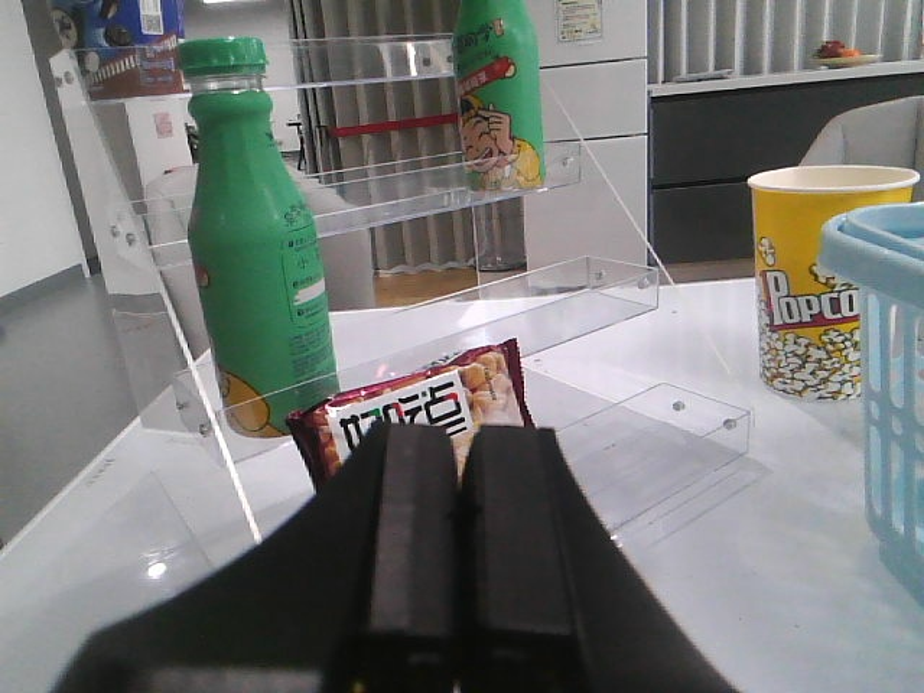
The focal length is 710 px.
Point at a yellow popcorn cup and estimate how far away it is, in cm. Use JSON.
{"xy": [806, 309], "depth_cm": 55.9}
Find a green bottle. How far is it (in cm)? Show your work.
Location: (254, 249)
Edge pixels: (191, 246), (314, 222)
Apparent size = sqrt((314 - 191)^2 + (246 - 222)^2) = 125 px
True size: about 6.3 cm
Distance from the camera = focal length * true size / apparent size = 710 * 6.3 / 125 = 35.8 cm
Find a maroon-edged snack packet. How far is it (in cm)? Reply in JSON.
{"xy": [467, 390], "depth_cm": 39.6}
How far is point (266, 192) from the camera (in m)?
0.360
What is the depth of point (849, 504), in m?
0.450
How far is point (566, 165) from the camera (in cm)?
58.2
